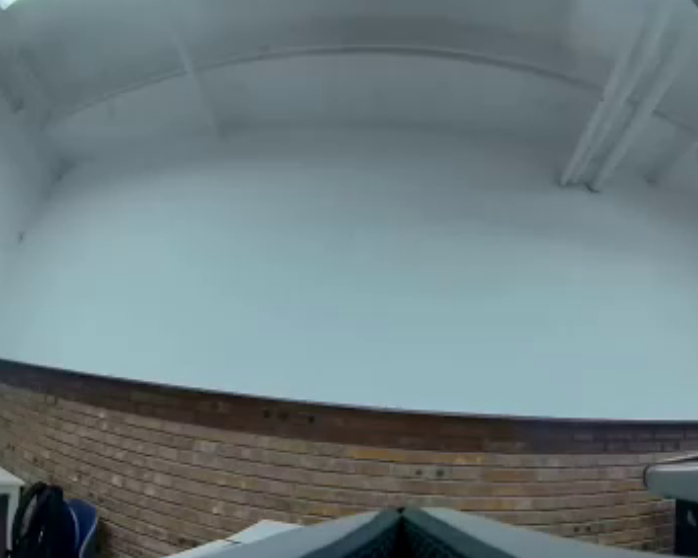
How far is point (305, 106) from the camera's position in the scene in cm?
194.0

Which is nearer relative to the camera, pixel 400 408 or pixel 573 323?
pixel 400 408

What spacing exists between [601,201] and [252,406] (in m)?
2.25

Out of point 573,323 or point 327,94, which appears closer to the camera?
point 573,323

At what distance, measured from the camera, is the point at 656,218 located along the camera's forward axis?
1.51m

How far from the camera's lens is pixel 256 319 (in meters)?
1.28

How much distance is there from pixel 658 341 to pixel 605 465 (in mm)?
697

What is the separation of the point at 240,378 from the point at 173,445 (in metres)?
0.48

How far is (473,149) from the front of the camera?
182.5 cm

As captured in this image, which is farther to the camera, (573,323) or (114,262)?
(114,262)

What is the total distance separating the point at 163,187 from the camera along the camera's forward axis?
187.5 centimetres

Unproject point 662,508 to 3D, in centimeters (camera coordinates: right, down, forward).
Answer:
(145.6, 96.2, 70.5)

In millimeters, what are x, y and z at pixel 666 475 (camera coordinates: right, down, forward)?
(1363, 750, 709)

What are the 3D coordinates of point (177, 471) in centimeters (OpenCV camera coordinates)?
(-77.5, 77.6, 107.9)

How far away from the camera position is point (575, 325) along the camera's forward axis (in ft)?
3.76

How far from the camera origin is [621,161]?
1.68 metres

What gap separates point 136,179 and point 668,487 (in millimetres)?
3447

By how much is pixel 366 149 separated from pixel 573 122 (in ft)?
4.26

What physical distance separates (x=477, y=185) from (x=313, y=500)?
5.719 feet

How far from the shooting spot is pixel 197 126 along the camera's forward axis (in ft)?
6.91

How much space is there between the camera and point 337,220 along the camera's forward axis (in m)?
1.55
